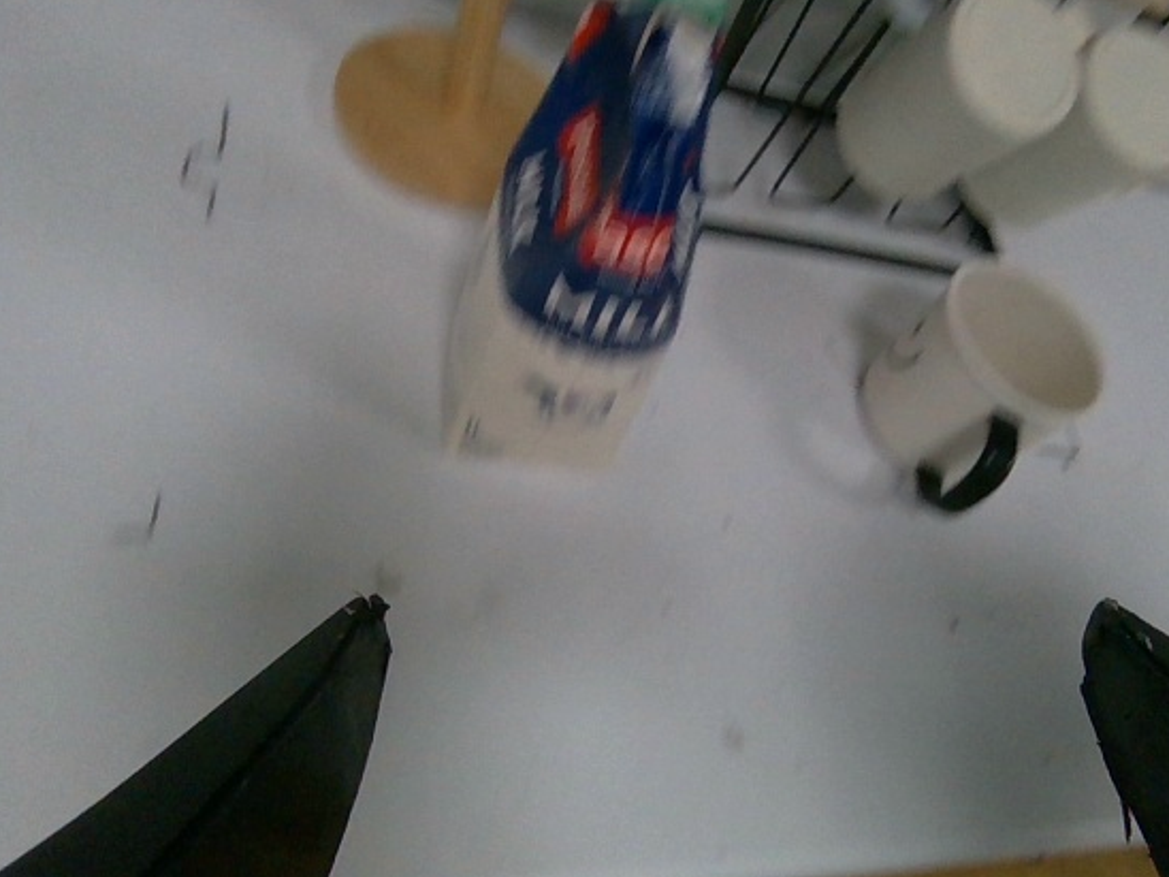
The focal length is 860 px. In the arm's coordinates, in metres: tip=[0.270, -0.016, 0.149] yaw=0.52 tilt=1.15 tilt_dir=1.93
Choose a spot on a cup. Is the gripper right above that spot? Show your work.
Cup: at (984, 383)
Where the gripper would land: (410, 861)
Gap right in the picture ≈ 0.207 m
Gap up in the picture ≈ 0.193 m
Picture right, in the arm's axes = (cos(yaw), sin(yaw)) = (cos(0.52), sin(0.52)) = (0.868, 0.497)
Picture up, in the arm's axes = (-sin(yaw), cos(yaw)) = (-0.497, 0.868)
Move = gap right × picture right + gap up × picture up = 0.207 × (0.868, 0.497) + 0.193 × (-0.497, 0.868) = (0.084, 0.270) m
Goal = tip + move = (0.270, -0.016) + (0.084, 0.270) = (0.354, 0.254) m
Length of the move = √(0.084² + 0.270²) = 0.283 m
Lined up (within 0.02 m)? 0.283 ≥ 0.02, so no
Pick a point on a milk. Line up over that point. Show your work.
Milk: at (589, 265)
Where the gripper would land: (410, 861)
Gap right in the picture ≈ 0.005 m
Gap up in the picture ≈ 0.135 m
Picture right, in the arm's axes = (cos(yaw), sin(yaw)) = (cos(0.52), sin(0.52)) = (0.868, 0.497)
Picture up, in the arm's axes = (-sin(yaw), cos(yaw)) = (-0.497, 0.868)
Move = gap right × picture right + gap up × picture up = 0.005 × (0.868, 0.497) + 0.135 × (-0.497, 0.868) = (-0.063, 0.120) m
Goal = tip + move = (0.270, -0.016) + (-0.063, 0.120) = (0.207, 0.104) m
Length of the move = √((-0.063)² + 0.120²) = 0.136 m
Lined up to begin with (within 0.02 m)? 0.136 ≥ 0.02, so no
